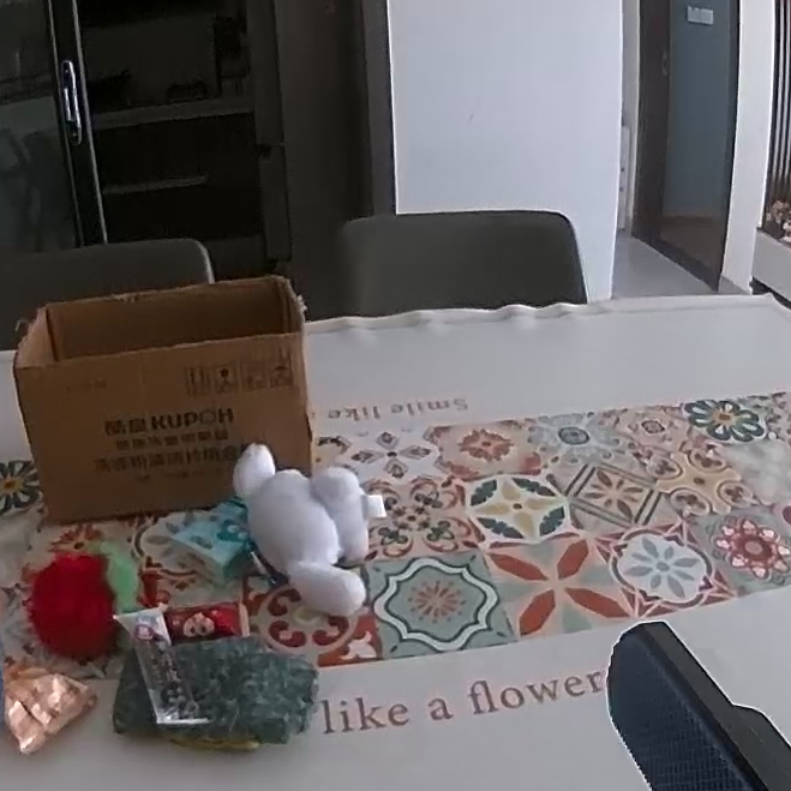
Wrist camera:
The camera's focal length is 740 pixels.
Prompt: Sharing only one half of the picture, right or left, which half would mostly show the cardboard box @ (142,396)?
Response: left

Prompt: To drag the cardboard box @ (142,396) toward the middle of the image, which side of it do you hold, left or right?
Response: right

